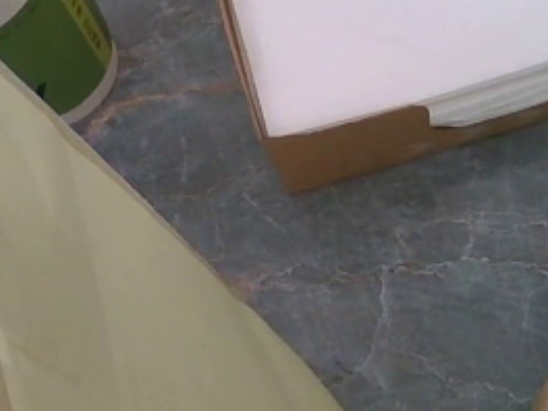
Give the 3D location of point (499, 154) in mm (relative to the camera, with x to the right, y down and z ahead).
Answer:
(90, -20, 348)

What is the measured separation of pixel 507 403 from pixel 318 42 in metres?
0.155

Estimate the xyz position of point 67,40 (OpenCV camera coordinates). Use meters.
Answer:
(-0.089, -0.071, 0.346)

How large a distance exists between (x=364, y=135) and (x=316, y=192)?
1.79 inches

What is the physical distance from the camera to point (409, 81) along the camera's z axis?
314 mm

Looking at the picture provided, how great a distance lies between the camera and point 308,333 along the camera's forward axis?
13.31 inches

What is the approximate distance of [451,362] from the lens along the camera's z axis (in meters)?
0.323

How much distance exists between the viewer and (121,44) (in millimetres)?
408

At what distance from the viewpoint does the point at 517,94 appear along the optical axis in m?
0.319

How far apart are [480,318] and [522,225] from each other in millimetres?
41

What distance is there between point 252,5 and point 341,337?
139mm

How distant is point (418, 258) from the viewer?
0.340 metres

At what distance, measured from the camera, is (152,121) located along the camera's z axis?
38.9cm

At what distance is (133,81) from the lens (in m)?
0.398

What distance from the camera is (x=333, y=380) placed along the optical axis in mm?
329

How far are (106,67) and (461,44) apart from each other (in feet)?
0.535

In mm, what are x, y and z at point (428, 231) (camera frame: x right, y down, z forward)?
(62, 11, 343)
